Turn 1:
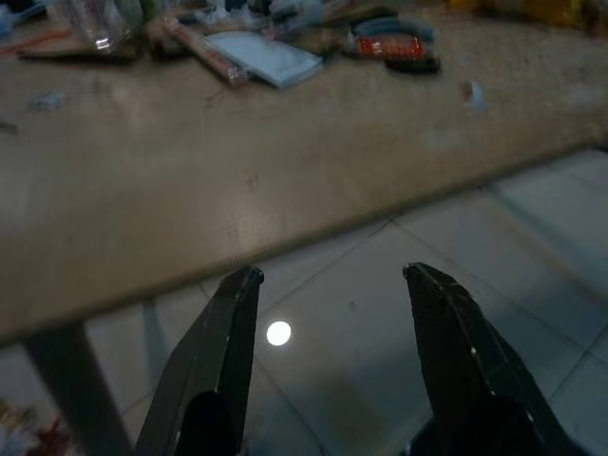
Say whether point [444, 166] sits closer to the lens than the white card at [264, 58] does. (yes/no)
Yes
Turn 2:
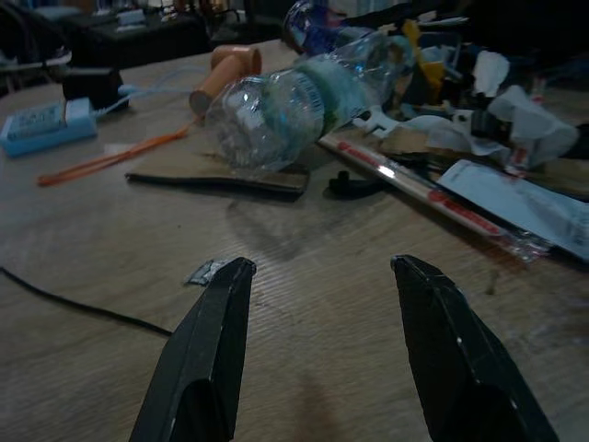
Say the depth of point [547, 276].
About 19.5 cm
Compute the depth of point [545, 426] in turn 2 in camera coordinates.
About 6.1 cm
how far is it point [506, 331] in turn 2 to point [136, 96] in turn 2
About 45.7 cm
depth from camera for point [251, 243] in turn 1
About 17.5 cm
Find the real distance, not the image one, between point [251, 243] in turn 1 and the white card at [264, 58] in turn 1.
About 20.3 cm
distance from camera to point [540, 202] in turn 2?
About 22.9 cm
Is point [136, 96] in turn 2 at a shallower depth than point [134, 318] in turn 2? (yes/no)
No
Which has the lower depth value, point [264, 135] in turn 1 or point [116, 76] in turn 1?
Point [264, 135] in turn 1
